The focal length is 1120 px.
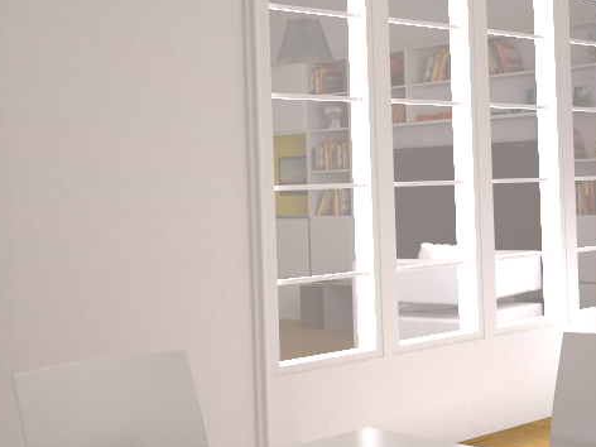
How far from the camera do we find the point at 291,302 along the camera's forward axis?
496 cm

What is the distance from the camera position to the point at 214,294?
4.57 meters

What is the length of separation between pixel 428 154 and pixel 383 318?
89 centimetres

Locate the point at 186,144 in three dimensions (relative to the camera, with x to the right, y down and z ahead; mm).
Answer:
(-448, -316, 4462)

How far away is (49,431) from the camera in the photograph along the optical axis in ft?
7.69

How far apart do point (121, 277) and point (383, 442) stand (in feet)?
6.23

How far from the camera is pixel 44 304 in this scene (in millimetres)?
3985

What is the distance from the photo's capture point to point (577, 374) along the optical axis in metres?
2.78

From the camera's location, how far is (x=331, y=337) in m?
5.15

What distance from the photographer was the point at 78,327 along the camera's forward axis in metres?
4.09

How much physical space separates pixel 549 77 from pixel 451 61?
893mm

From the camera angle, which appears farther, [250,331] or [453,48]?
[453,48]

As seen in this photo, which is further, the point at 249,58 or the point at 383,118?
the point at 383,118

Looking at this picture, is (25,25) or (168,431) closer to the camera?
(168,431)

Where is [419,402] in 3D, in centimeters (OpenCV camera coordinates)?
(58, 86, 553)

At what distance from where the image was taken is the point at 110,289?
4.20 meters

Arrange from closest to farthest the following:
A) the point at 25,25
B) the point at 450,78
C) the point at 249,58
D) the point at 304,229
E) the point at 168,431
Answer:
the point at 168,431, the point at 25,25, the point at 249,58, the point at 304,229, the point at 450,78

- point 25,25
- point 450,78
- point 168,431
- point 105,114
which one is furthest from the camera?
point 450,78

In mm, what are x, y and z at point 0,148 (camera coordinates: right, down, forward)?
(-1043, -262, 3849)

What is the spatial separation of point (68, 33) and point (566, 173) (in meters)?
3.40

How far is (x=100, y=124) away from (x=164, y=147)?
32 centimetres

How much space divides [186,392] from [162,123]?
6.38 ft

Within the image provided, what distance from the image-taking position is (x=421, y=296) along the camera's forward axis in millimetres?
5617
